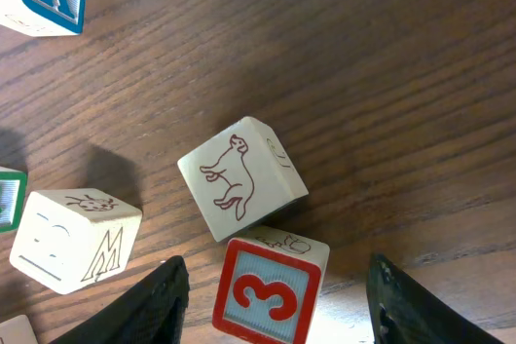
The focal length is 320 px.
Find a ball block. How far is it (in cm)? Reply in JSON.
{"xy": [276, 260], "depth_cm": 9.3}
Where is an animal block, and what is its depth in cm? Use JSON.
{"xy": [39, 14], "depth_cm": 13.2}
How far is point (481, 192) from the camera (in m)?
0.108
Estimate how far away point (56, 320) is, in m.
0.151
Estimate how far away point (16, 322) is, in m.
0.151
